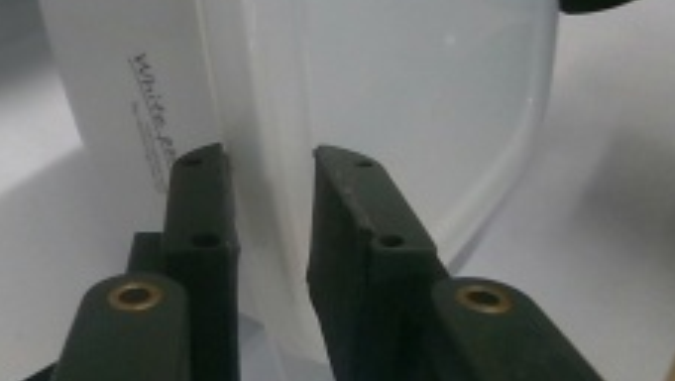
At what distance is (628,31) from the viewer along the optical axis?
375mm

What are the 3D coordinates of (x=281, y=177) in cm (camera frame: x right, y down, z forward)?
(-1.0, -0.2, 10.5)

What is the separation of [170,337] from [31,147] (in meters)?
0.127

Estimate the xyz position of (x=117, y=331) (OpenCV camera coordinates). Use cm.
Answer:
(-2.3, 1.5, 6.5)

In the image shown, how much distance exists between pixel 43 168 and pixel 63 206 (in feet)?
0.044

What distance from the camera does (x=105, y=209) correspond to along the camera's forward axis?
0.555ft

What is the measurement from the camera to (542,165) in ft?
0.890

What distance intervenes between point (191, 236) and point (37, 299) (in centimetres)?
8.8

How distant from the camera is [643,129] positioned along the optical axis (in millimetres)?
323

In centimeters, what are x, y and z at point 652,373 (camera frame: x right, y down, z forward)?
(10.4, 6.2, 23.4)

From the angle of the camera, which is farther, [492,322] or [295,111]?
[295,111]

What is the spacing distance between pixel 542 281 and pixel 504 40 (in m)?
0.092

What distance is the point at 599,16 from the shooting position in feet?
1.220

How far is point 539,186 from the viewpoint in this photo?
10.36 inches

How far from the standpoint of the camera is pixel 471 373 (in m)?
0.065

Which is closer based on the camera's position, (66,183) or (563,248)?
(66,183)

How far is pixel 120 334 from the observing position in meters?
0.064

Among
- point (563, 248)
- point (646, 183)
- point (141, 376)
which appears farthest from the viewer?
point (646, 183)

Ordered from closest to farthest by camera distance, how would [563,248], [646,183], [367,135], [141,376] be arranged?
[141,376] → [367,135] → [563,248] → [646,183]

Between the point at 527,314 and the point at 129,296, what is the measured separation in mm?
45

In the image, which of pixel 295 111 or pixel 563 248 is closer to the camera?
pixel 295 111

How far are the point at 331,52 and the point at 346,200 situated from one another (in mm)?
44

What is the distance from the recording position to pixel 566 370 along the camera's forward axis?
0.217 ft
